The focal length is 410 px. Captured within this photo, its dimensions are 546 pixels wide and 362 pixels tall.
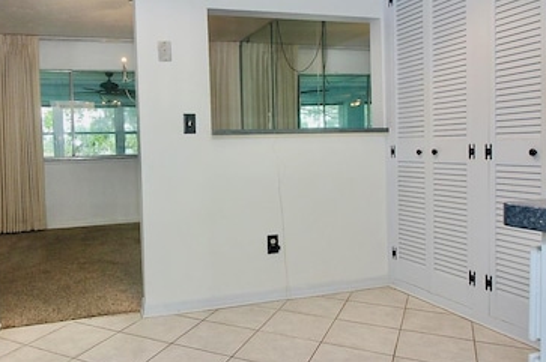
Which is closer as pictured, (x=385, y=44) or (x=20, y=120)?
(x=385, y=44)

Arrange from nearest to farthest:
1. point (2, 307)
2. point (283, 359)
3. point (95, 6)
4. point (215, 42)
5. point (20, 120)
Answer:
point (283, 359)
point (2, 307)
point (95, 6)
point (20, 120)
point (215, 42)

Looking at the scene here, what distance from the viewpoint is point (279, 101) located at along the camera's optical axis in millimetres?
5236

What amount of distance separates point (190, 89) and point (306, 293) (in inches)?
62.8

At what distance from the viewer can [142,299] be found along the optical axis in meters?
2.61

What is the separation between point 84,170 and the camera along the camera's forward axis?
5.08 m

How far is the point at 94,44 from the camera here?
196 inches

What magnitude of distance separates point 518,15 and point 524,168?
77 cm

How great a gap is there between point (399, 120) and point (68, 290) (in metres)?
2.65

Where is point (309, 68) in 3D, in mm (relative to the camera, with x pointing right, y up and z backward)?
(402, 1403, -5164)

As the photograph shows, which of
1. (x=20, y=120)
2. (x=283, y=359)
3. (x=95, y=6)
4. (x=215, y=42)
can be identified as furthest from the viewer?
(x=215, y=42)

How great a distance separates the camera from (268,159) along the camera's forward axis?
276 centimetres

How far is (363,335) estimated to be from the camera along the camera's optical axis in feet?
7.61

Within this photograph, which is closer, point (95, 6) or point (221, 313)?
point (221, 313)

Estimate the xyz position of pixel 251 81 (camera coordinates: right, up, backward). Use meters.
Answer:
(-0.32, 1.33, -5.43)

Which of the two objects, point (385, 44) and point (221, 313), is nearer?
point (221, 313)

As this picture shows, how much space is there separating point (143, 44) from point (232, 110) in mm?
3185

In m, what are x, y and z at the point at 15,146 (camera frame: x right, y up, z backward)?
(-3.20, 0.43, -4.56)

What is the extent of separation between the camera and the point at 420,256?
292 centimetres

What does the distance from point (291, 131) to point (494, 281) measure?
4.63ft

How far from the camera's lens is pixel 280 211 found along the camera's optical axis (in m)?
2.81

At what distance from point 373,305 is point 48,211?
13.6ft

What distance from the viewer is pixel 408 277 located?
3.02m
